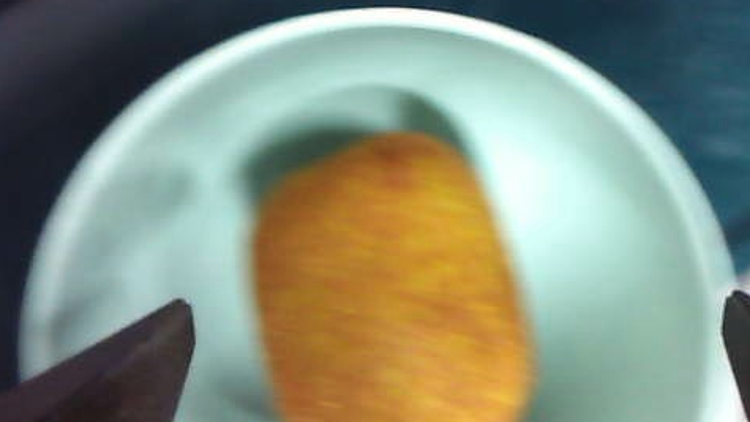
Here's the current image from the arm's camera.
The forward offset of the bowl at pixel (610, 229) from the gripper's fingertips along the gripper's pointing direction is 35 mm.
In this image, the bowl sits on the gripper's right.
